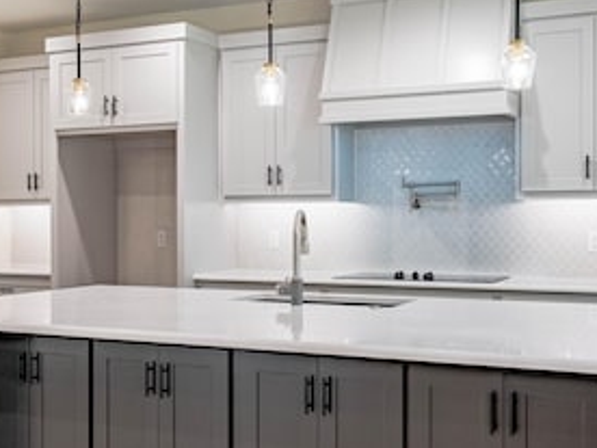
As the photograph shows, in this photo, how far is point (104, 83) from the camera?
19.4 ft

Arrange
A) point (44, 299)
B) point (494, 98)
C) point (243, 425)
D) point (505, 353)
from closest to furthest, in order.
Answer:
1. point (505, 353)
2. point (243, 425)
3. point (44, 299)
4. point (494, 98)

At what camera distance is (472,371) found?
284 cm

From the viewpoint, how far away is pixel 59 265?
6.00 metres

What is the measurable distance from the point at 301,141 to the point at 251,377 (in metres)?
2.86

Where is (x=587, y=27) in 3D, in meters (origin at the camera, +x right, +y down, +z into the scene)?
(1.54, -1.05, 5.05)

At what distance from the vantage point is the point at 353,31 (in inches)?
216

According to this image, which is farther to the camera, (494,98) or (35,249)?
(35,249)

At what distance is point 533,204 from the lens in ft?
17.9

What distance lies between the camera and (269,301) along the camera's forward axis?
3.93 metres

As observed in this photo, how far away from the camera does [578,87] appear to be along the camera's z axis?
508cm

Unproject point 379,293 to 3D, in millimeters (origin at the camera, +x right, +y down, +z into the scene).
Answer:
(454, 393, 5246)

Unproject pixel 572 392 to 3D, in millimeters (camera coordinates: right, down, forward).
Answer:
(784, 487, 2707)

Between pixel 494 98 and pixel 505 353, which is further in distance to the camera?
pixel 494 98

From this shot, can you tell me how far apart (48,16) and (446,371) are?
468cm

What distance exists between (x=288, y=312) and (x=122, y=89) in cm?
287

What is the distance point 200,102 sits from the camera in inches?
230

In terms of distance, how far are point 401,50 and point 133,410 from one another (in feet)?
9.44

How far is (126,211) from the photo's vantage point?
21.3 ft

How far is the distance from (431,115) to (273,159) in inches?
44.8

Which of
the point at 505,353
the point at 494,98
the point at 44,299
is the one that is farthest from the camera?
the point at 494,98

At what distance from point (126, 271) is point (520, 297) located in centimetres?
288

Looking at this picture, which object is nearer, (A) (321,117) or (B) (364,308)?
(B) (364,308)
